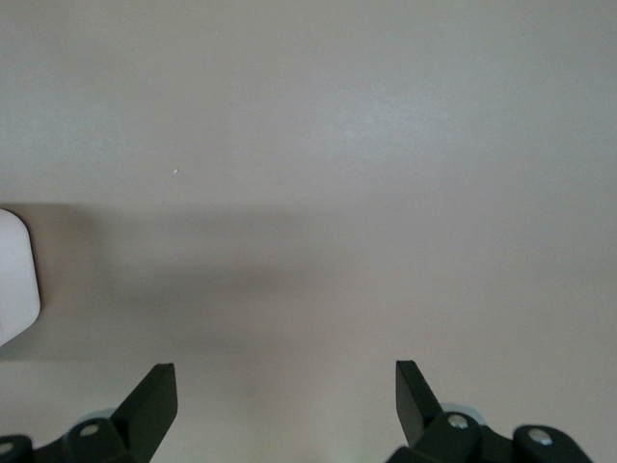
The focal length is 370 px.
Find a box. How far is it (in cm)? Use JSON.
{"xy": [14, 279], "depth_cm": 52.7}
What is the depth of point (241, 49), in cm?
52.0
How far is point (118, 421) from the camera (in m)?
0.113
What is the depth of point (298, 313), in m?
0.590
